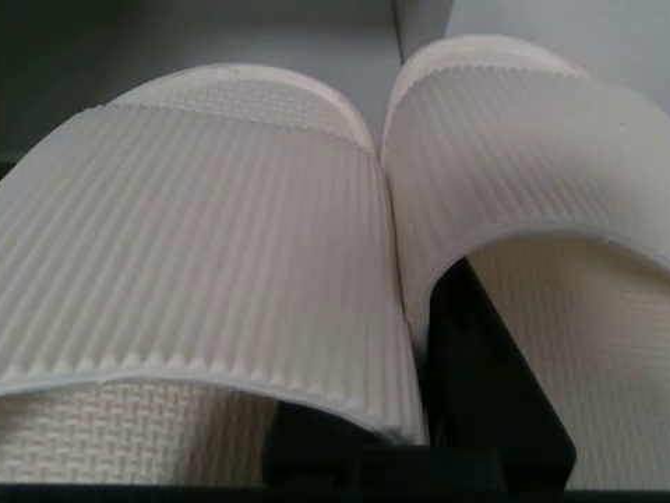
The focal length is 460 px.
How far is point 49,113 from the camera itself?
0.39 metres

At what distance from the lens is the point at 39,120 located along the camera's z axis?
0.38 m

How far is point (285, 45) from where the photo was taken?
42.0cm

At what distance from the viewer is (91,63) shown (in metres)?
0.41

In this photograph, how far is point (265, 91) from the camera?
0.15 metres

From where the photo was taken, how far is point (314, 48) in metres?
0.42
